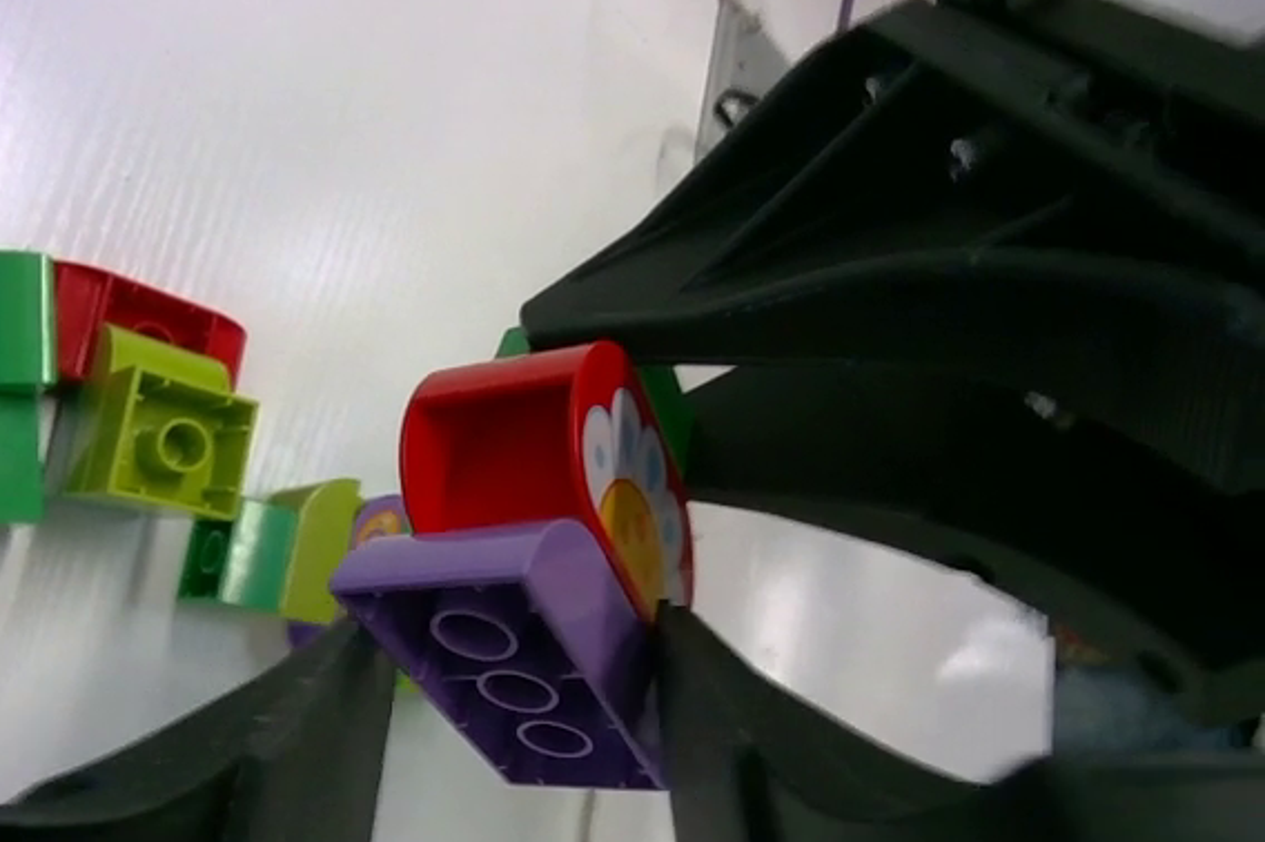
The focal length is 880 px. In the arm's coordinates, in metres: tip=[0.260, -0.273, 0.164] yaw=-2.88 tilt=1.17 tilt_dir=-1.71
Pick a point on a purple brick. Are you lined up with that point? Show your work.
Purple brick: pixel (508, 649)
Going straight down, the gripper lands at: (521, 624)
Offset right in the image ~ -0.017 m
Offset up in the image ~ -0.004 m
Image right, in the arm's axes = (cos(yaw), sin(yaw)) = (cos(-2.88), sin(-2.88)) = (-0.966, -0.259)
Image up, in the arm's axes = (-sin(yaw), cos(yaw)) = (0.259, -0.966)
Move = offset right * image right + offset up * image up = -0.017 * (-0.966, -0.259) + (-0.004) * (0.259, -0.966) = (0.015, 0.008) m
Target = tip + move = (0.260, -0.273) + (0.015, 0.008) = (0.275, -0.265) m
Length of the move = sqrt(0.015**2 + 0.008**2) = 0.017 m
Lined up (within 0.02 m)? 0.017 < 0.02, so yes
